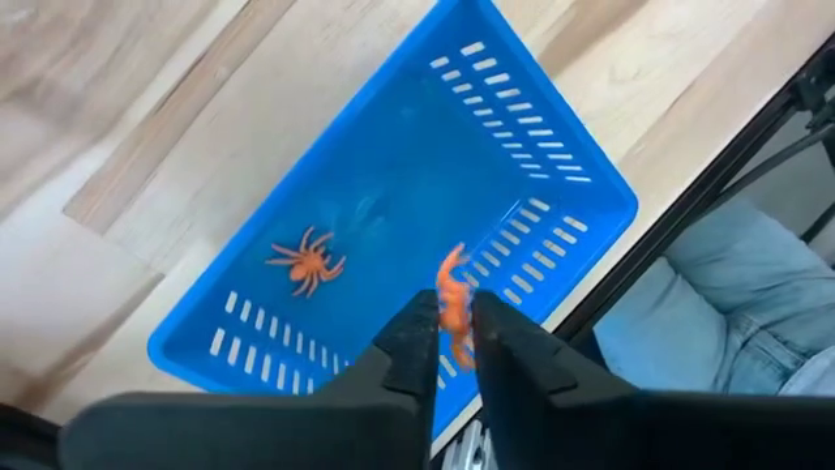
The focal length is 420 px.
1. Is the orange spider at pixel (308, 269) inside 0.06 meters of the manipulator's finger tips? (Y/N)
N
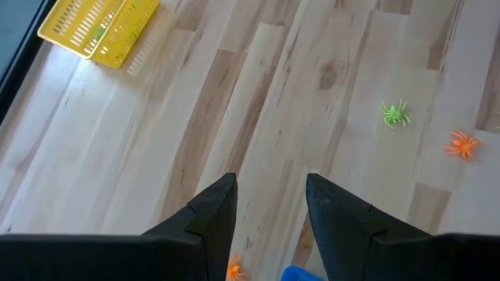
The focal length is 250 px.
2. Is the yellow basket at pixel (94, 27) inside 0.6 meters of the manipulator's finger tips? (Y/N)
Y
